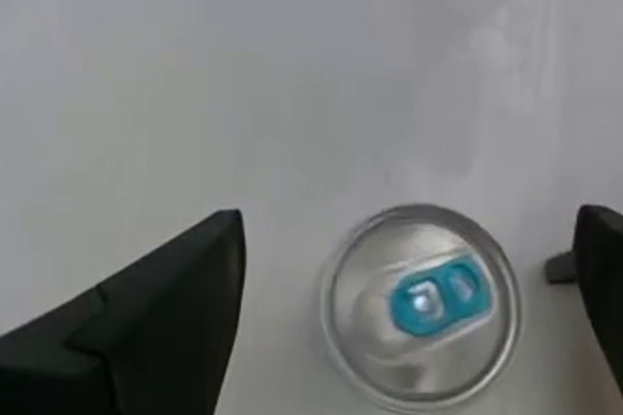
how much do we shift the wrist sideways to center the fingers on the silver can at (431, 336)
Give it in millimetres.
9 mm to the right

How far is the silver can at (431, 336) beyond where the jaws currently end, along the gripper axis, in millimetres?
approx. 34 mm

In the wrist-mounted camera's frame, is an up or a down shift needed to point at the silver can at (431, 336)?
down

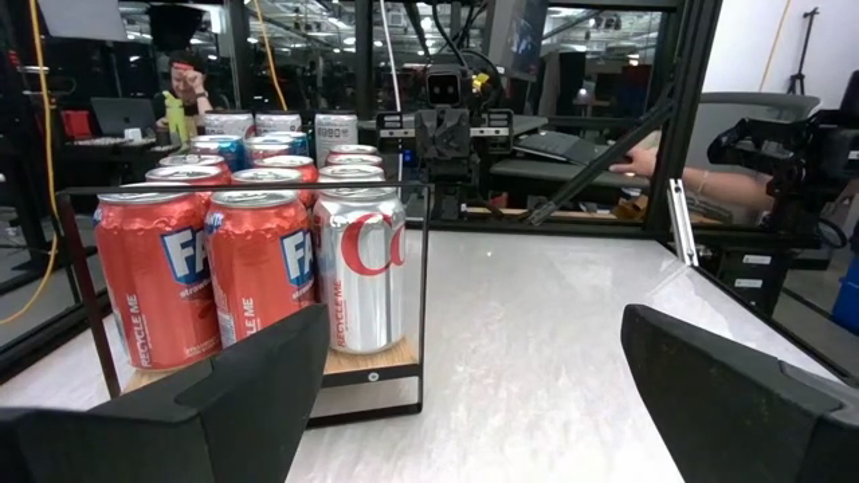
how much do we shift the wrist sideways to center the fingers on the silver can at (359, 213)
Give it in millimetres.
59 mm to the left

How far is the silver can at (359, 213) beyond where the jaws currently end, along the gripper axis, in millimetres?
approx. 175 mm

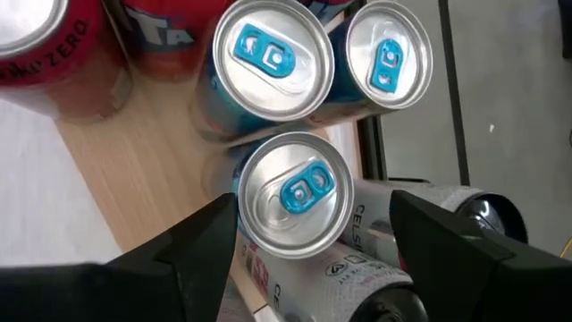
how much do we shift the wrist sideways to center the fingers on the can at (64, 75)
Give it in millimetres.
98 mm to the left

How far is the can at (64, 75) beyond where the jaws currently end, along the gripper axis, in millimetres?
approx. 23 mm

